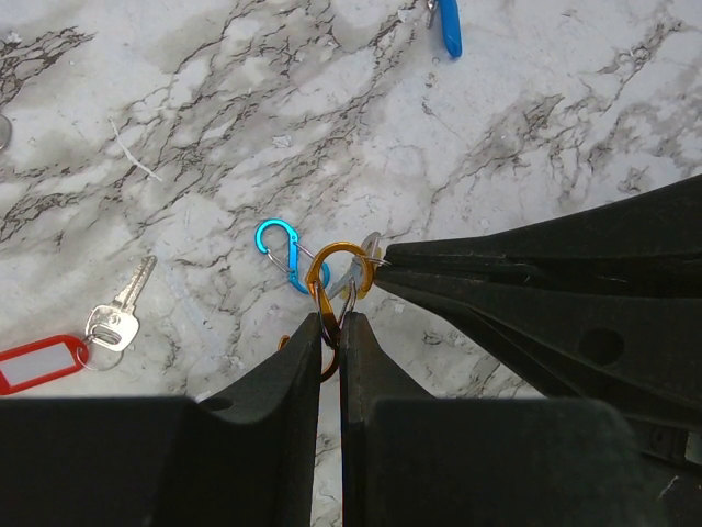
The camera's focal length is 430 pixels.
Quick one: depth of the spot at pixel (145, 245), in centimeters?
23.3 centimeters
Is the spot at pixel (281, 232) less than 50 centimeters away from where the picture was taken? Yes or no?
yes
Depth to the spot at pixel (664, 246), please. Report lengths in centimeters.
8.9 centimeters
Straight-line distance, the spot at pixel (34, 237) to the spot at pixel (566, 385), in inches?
10.0 inches
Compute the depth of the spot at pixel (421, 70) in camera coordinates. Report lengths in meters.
0.285 meters
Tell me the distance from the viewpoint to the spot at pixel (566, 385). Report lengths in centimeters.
13.5 centimeters
